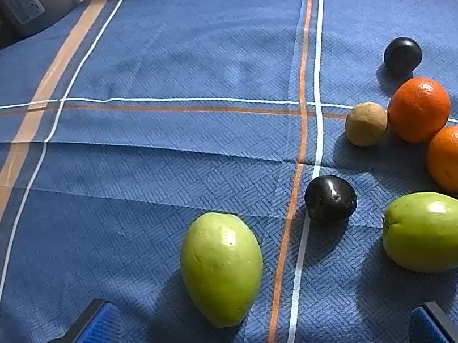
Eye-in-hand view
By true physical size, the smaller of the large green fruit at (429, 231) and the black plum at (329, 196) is the black plum.
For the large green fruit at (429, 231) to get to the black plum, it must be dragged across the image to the left.
